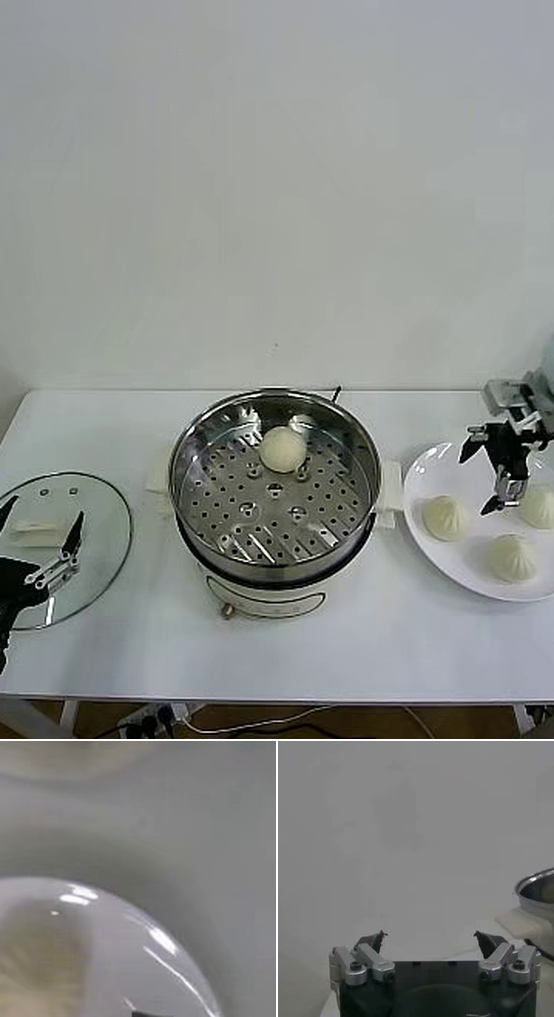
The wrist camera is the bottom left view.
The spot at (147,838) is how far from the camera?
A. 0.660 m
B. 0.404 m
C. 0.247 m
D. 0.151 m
B.
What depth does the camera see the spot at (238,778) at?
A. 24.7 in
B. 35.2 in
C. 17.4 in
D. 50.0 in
C.
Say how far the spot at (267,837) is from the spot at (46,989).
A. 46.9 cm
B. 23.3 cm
B.
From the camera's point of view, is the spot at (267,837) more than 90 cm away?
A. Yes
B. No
B.
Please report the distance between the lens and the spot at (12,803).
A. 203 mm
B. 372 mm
B.
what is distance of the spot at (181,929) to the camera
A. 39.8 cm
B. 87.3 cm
A.
